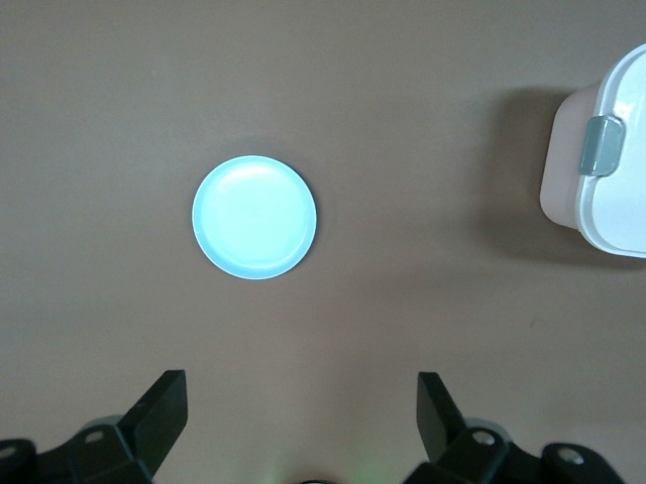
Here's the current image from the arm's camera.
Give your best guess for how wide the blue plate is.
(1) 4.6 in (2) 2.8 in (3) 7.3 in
3

